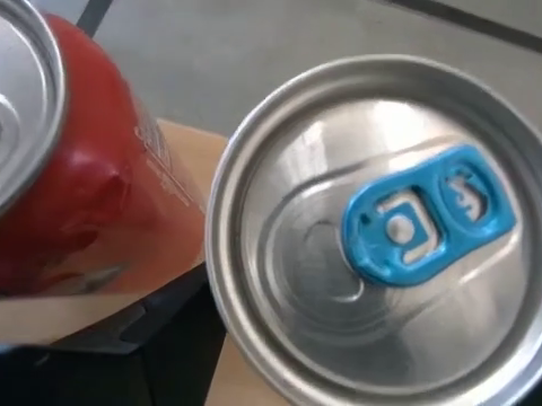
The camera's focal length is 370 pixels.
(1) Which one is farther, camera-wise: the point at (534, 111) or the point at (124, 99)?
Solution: The point at (534, 111).
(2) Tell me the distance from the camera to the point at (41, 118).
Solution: 6.4 cm.
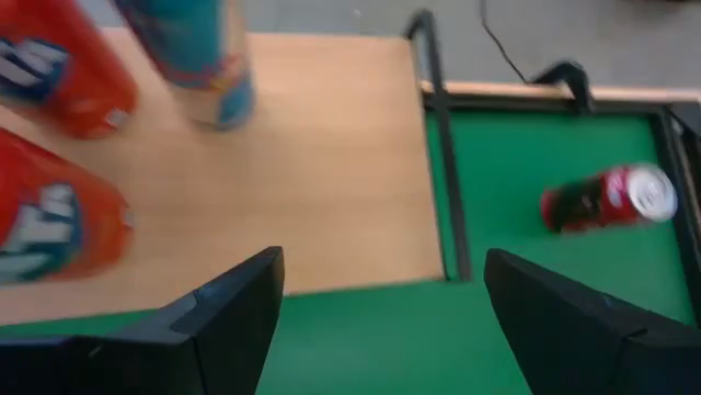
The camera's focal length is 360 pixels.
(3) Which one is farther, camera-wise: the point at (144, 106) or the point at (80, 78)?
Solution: The point at (144, 106).
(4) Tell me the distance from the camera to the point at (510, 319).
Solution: 9.2 cm.
